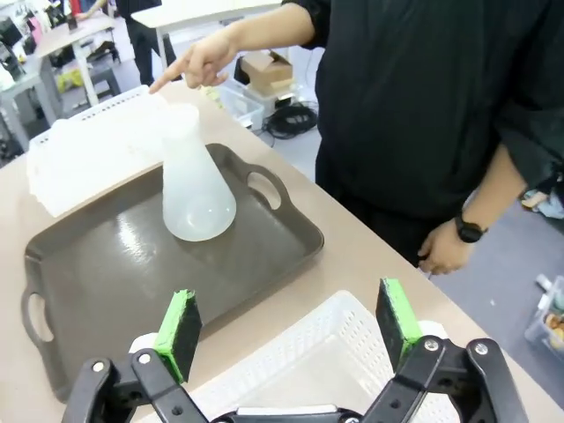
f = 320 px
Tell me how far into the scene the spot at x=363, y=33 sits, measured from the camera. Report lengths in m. 0.375 metres
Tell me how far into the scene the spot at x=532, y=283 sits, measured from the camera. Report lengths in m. 1.244 metres
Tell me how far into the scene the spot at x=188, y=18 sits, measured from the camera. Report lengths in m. 1.330 metres
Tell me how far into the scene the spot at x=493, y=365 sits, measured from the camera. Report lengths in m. 0.074 metres
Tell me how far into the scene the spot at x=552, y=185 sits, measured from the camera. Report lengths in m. 1.402 metres
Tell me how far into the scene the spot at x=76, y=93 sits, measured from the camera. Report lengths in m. 2.608 metres
